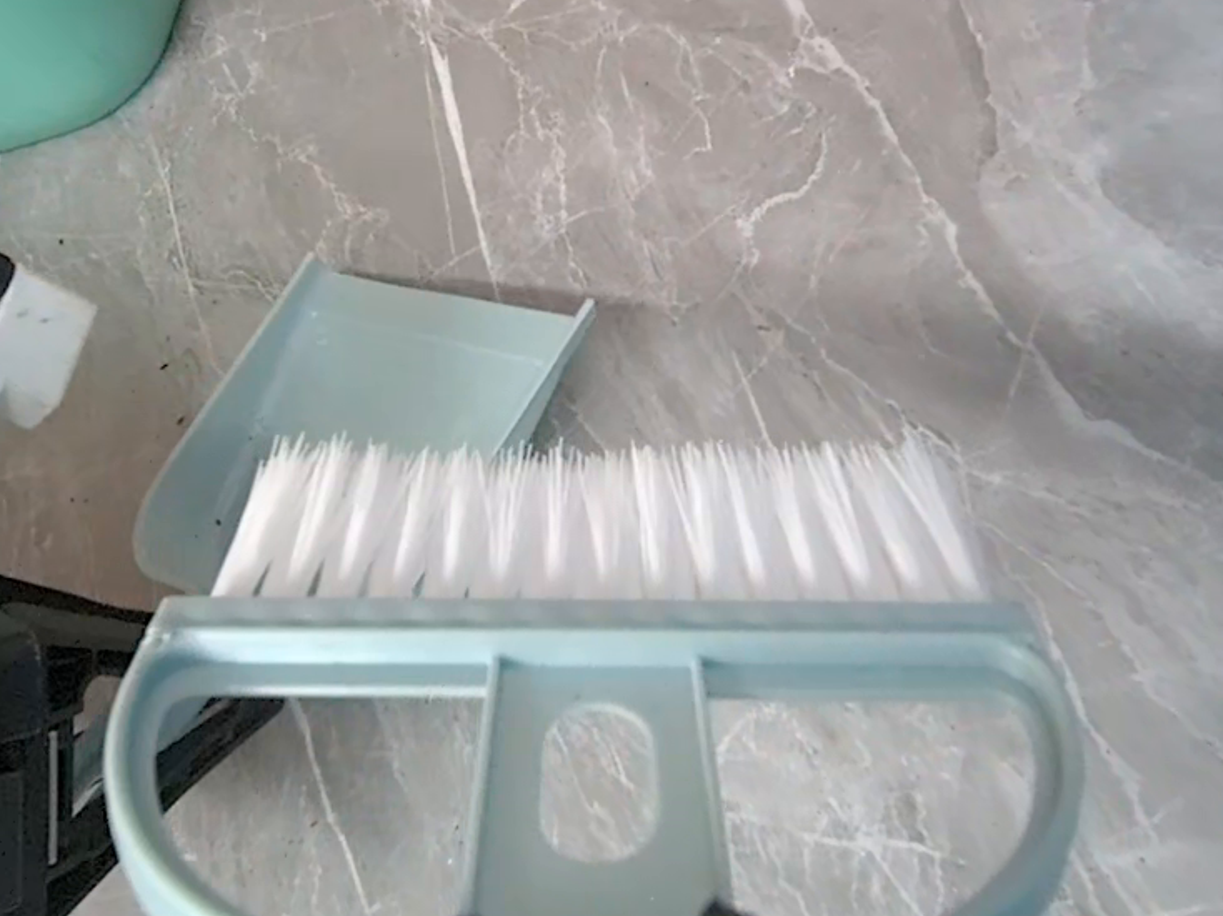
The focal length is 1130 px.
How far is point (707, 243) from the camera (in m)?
0.357
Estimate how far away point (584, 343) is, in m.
0.354
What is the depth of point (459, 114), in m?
0.419
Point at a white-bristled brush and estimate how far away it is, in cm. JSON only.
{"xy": [720, 523], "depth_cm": 14.1}
